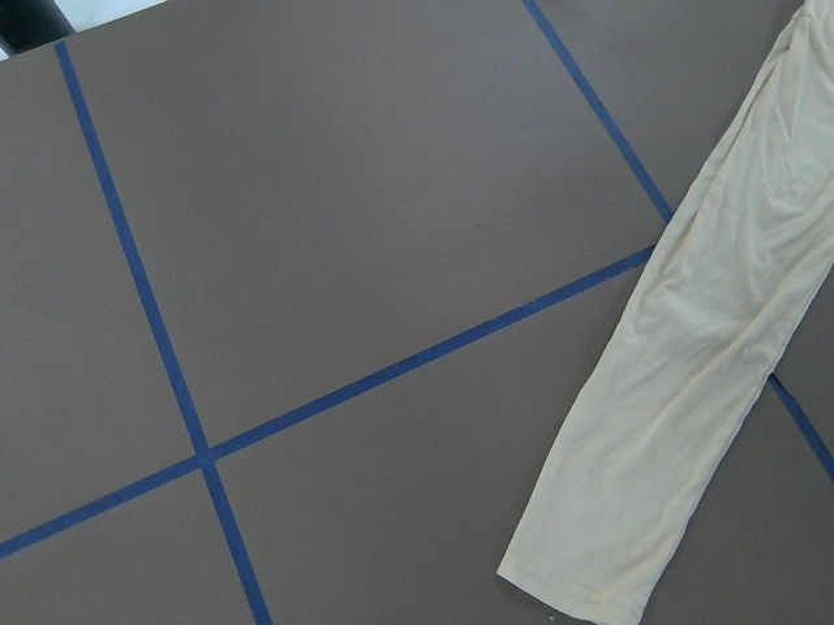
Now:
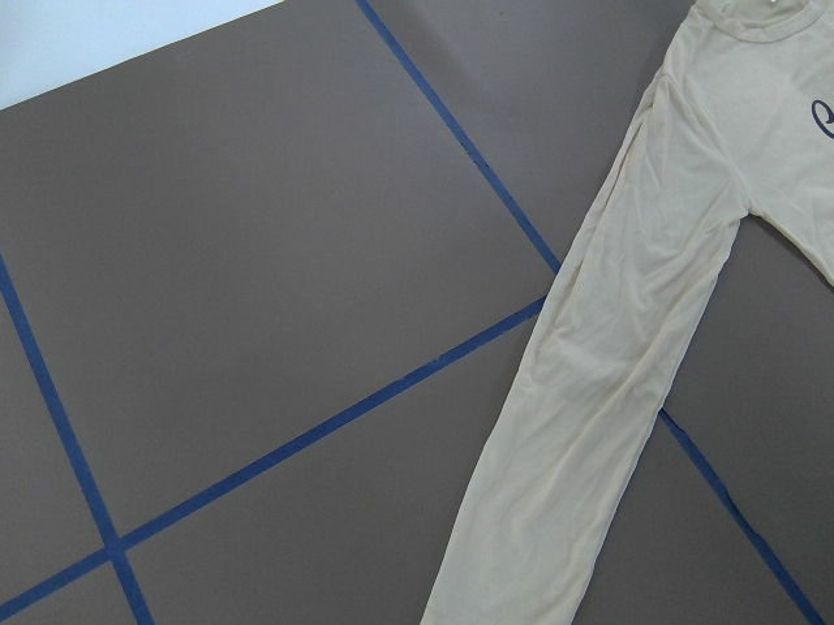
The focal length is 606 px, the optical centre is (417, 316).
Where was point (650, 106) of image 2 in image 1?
[786, 49]
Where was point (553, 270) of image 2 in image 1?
[664, 218]
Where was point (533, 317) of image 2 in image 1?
[640, 265]
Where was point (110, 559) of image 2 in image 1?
[200, 467]
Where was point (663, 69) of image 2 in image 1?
[805, 9]
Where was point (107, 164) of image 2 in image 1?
[212, 80]
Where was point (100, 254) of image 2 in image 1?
[202, 169]
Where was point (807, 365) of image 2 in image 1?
out of view
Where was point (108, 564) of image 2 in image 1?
[199, 471]
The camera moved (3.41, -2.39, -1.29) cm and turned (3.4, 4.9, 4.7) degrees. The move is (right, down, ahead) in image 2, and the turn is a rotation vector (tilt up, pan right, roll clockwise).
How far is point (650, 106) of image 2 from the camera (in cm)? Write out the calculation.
Match in image 1: (786, 49)
Lens distortion: small
Corrected for the turn = (786, 49) rotated by (-3.4, -4.9, -4.7) degrees = (691, 76)
Parallax in x = 691 - 650 = 41 px
Pixels from centre = 691 - 417 = 274 px
Depth = (focal length * move right - pixels from centre * move ahead) / parallax = (606 * 3.41 - 274 * (-1.29)) / 41 = (2066.46 - (-353.46)) / 41 = 2419.92 / 41 = 59.0 cm
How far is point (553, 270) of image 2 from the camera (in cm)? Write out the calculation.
Match in image 1: (664, 218)
Lens distortion: small
Corrected for the turn = (664, 218) rotated by (-3.4, -4.9, -4.7) degrees = (597, 240)
Parallax in x = 597 - 553 = 44 px
Pixels from centre = 597 - 417 = 180 px
Depth = (focal length * move right - pixels from centre * move ahead) / parallax = (606 * 3.41 - 180 * (-1.29)) / 44 = (2066.46 - (-232.2)) / 44 = 2298.66 / 44 = 52.2 cm
